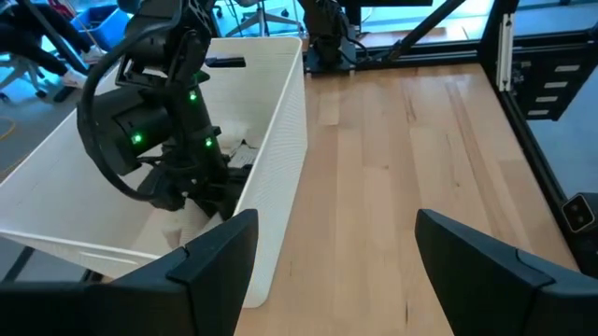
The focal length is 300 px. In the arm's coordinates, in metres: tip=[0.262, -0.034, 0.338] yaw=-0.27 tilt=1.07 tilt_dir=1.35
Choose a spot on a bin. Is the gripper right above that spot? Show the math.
Bin: pixel (273, 168)
Where the gripper would land: below the picture
Error right in the picture ≈ -0.065 m
Error up in the picture ≈ 0.197 m
Picture right, in the arm's axes = (cos(yaw), sin(yaw)) = (cos(-0.27), sin(-0.27)) = (0.964, -0.267)
Picture up, in the arm's axes = (-sin(yaw), cos(yaw)) = (0.267, 0.964)
Move = error right · picture right + error up · picture up = -0.065 · (0.964, -0.267) + 0.197 · (0.267, 0.964) = (-0.010, 0.207) m
Target = tip + move = (0.262, -0.034) + (-0.010, 0.207) = (0.252, 0.173) m
Length of the move = √((-0.010)² + 0.207²) = 0.207 m
Lined up (within 0.02 m)? 0.207 ≥ 0.02, so no
